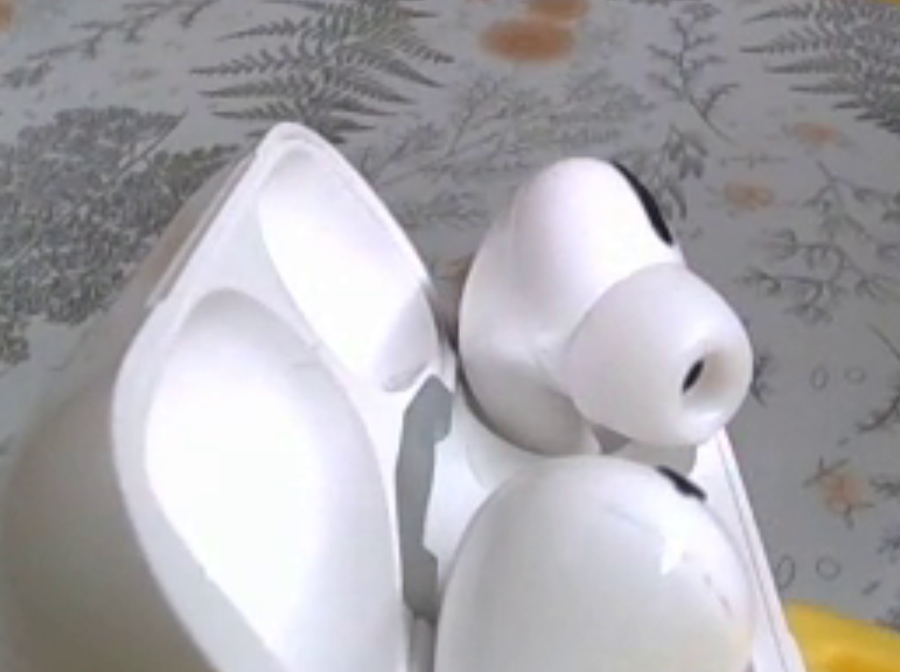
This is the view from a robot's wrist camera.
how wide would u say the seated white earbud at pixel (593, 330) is 1.7 centimetres
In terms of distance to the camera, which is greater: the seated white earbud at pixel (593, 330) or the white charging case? The seated white earbud
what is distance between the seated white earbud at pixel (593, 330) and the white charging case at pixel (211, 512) 3.5 centimetres
